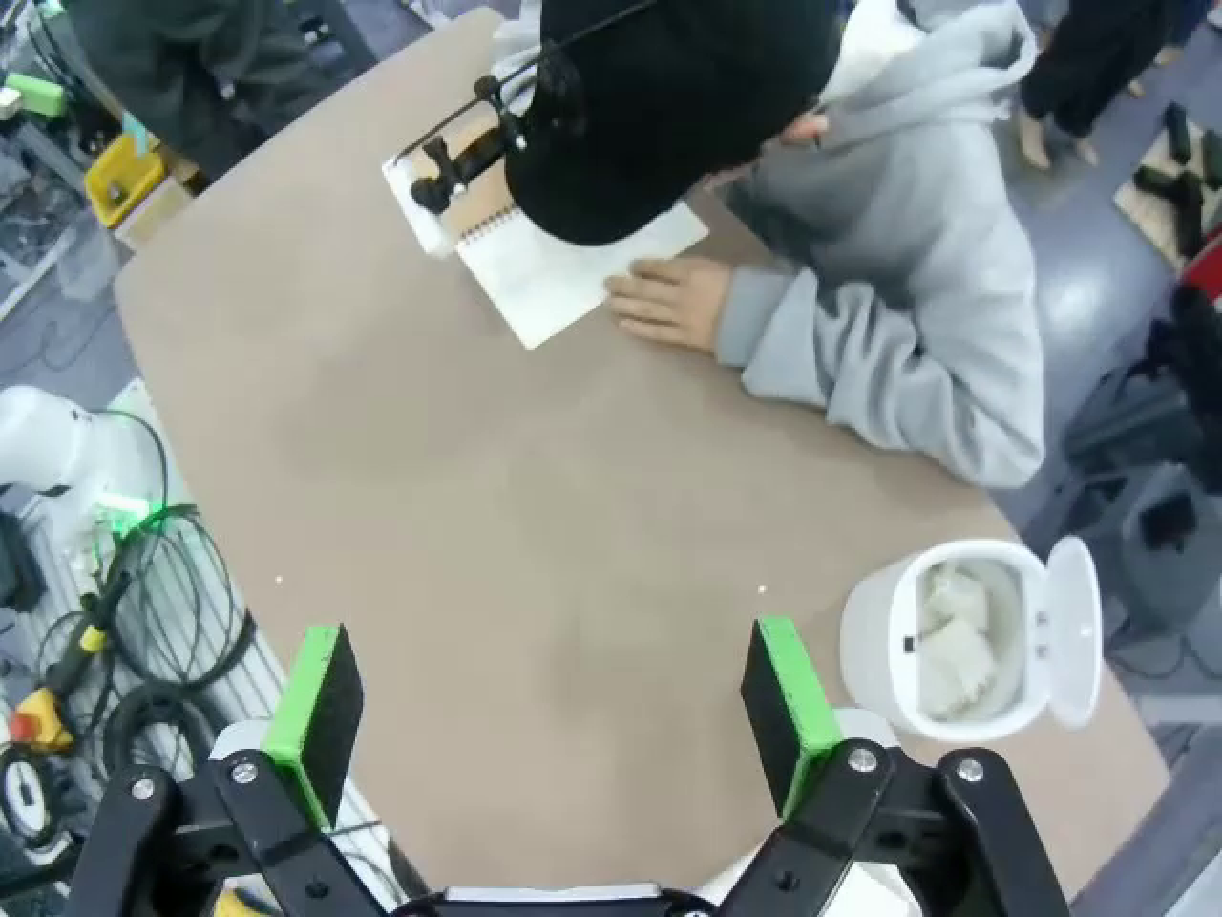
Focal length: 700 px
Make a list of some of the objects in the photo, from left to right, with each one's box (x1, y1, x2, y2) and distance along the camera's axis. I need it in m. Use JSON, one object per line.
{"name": "yellow plastic container", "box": [84, 134, 166, 227], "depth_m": 1.660}
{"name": "white spiral notebook", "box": [382, 157, 708, 350], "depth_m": 0.638}
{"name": "white plastic bin", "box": [840, 537, 1104, 745], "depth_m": 0.400}

